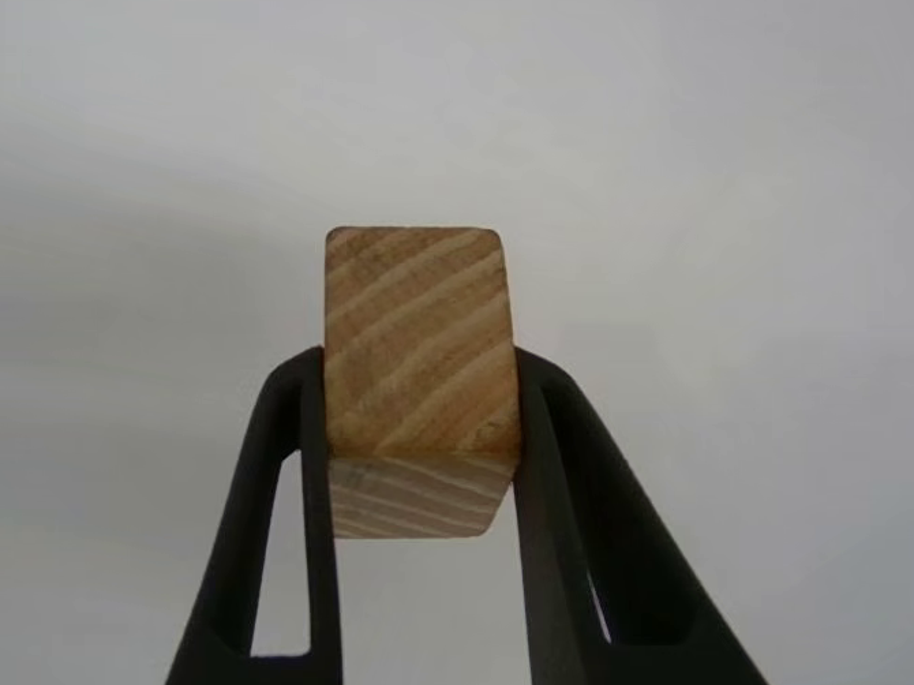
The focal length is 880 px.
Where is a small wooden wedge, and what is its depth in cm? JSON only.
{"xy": [420, 370], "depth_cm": 11.9}
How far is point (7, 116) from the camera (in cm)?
21.3
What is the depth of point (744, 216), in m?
0.248
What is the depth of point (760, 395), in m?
0.264
